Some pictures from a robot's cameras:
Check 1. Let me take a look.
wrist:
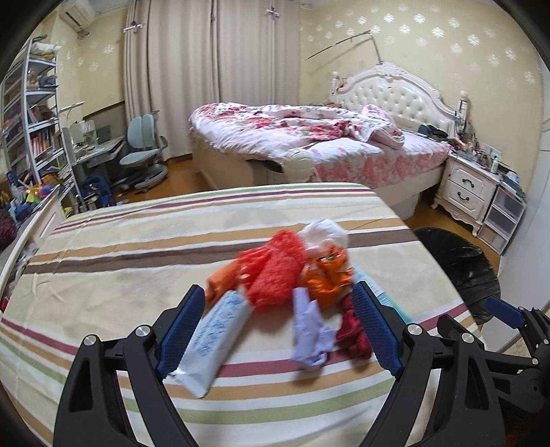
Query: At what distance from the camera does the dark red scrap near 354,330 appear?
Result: 147 mm.
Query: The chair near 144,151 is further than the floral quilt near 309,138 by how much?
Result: 1165 mm.
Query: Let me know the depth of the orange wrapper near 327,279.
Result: 185 mm.
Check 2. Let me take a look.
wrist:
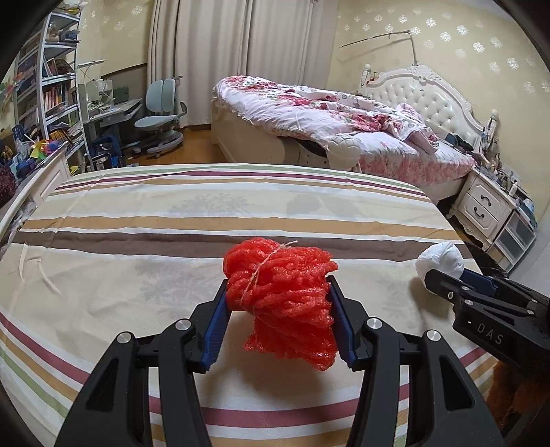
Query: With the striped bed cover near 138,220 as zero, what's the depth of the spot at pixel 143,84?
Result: 1465 mm.
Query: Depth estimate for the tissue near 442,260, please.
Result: 137 mm.
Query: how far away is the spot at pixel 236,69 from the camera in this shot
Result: 2012 mm.
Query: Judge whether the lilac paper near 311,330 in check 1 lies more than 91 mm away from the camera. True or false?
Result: True.
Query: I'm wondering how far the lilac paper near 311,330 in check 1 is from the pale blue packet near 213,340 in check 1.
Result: 76 mm.
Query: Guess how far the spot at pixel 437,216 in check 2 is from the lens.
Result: 283 mm.
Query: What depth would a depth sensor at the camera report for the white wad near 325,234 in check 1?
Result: 229 mm.
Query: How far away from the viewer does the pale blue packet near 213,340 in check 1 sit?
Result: 142 mm.
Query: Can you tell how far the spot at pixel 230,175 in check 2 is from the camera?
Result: 293 mm.
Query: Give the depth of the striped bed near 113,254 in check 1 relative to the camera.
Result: 244 mm.
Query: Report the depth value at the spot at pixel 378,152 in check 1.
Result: 797 mm.
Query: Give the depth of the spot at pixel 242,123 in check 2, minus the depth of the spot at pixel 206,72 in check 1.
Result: -868 mm.
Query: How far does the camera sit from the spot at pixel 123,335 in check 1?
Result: 151 mm.
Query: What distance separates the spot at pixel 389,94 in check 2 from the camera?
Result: 1931 mm.
